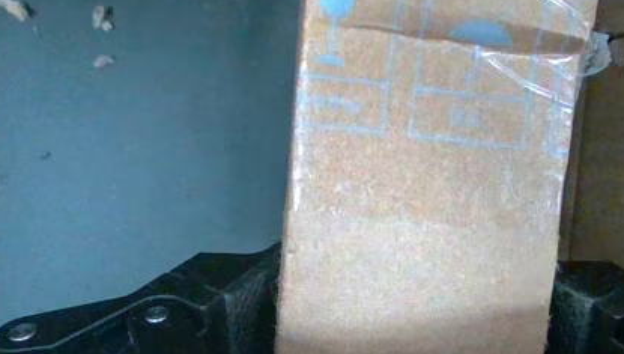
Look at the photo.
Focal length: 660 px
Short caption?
Cardboard held by a black gripper
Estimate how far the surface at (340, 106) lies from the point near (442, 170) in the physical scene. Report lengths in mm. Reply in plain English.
I'd say 22 mm.
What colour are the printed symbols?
The printed symbols are light blue.
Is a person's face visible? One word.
No
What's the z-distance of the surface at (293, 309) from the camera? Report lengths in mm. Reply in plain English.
Depth: 121 mm.
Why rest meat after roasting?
To keep it juicy
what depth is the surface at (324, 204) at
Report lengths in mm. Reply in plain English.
119 mm or so.
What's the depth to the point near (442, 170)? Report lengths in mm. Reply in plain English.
The depth is 118 mm.
